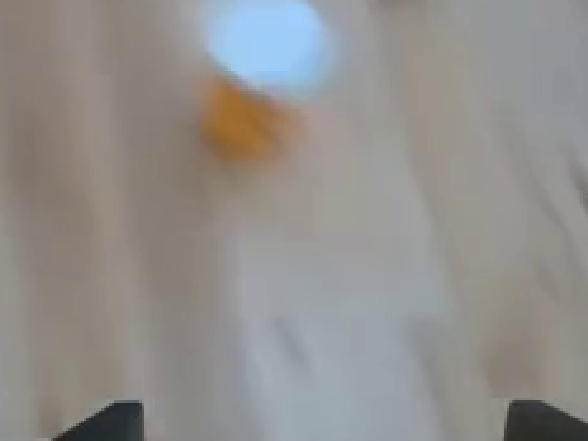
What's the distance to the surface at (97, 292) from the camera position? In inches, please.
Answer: 12.6 in.
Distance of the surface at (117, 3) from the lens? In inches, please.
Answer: 14.7 in.
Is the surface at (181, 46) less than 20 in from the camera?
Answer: Yes.
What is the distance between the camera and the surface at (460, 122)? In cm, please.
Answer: 38.6 cm.
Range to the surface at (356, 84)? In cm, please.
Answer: 38.2 cm.
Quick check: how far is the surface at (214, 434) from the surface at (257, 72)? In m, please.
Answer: 0.136 m.
